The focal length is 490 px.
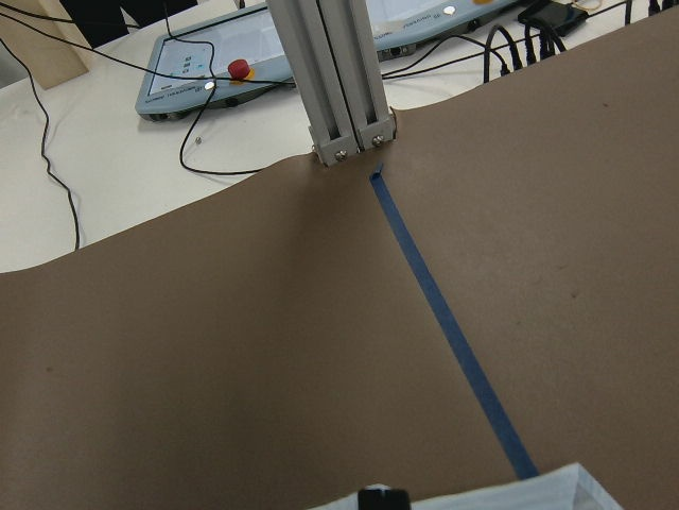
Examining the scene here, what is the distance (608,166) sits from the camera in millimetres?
344

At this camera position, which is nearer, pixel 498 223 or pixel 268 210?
pixel 498 223

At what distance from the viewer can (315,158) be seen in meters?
0.42

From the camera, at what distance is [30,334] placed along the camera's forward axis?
1.261ft

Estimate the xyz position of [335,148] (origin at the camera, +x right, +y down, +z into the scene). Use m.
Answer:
(-0.004, -0.085, 0.397)

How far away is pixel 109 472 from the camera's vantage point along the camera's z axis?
0.973ft

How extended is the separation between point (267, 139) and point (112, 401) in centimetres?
40.2

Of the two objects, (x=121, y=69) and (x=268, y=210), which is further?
(x=121, y=69)

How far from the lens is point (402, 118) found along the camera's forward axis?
1.395 feet

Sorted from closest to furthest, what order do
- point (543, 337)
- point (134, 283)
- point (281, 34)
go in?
1. point (543, 337)
2. point (281, 34)
3. point (134, 283)

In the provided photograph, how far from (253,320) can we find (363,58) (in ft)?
0.66

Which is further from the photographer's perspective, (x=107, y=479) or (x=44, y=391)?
(x=44, y=391)

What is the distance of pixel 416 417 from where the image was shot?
0.888 feet

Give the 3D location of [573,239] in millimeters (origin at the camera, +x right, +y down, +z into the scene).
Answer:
(149, -9, 315)

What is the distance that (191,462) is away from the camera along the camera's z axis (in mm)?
287

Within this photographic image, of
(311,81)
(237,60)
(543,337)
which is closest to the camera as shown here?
(543,337)

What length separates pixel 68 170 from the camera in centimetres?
71.4

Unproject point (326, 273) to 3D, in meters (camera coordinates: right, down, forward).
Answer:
(-0.010, 0.014, 0.348)

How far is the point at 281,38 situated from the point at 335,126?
8.3cm

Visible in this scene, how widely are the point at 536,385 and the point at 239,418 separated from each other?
173 millimetres

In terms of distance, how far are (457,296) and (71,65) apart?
0.86 m

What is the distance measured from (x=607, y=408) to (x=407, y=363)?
106mm

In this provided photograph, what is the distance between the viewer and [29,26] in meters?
0.80
